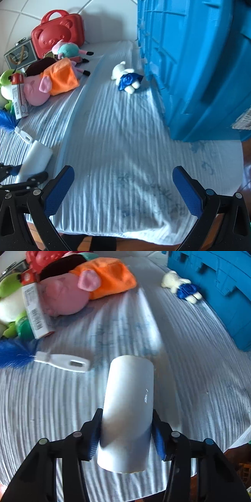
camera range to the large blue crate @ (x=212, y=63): 6.1 cm
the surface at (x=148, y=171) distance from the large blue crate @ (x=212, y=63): 18.8 cm
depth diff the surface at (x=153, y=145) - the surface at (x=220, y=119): 7.5 cm
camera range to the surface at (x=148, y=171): 19.7 cm
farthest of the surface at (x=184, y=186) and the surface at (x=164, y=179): The surface at (x=164, y=179)
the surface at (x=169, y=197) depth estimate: 16.8 cm
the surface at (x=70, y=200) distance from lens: 16.0 cm
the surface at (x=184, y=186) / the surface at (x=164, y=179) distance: 11.9 cm
